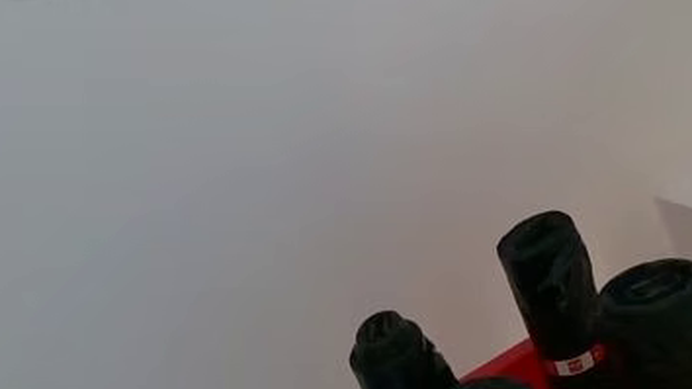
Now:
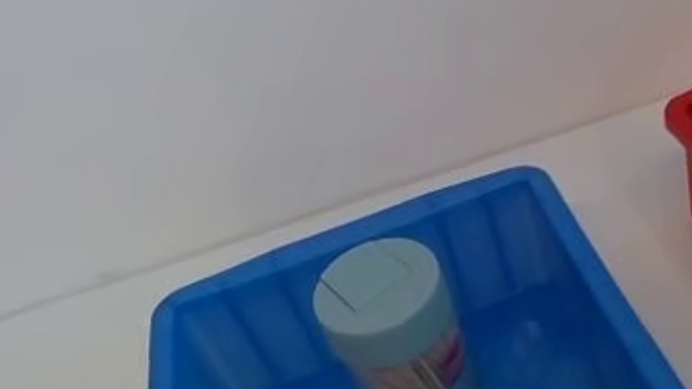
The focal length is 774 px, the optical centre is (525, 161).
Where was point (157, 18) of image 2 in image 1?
out of view
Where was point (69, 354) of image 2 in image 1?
out of view
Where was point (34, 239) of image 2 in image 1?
out of view
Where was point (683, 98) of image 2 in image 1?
out of view
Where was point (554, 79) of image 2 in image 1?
out of view
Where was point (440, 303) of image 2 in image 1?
out of view
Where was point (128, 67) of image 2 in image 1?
out of view
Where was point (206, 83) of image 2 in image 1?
out of view
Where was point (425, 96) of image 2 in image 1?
out of view
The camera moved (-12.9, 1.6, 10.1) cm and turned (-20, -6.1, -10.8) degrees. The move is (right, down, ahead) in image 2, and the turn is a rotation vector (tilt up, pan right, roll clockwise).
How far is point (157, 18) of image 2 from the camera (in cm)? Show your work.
In image 1: out of view, so can't triangulate
Depth ≈ 36.2 cm
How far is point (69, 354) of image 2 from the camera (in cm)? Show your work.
In image 1: out of view, so can't triangulate
Depth ≈ 39.8 cm
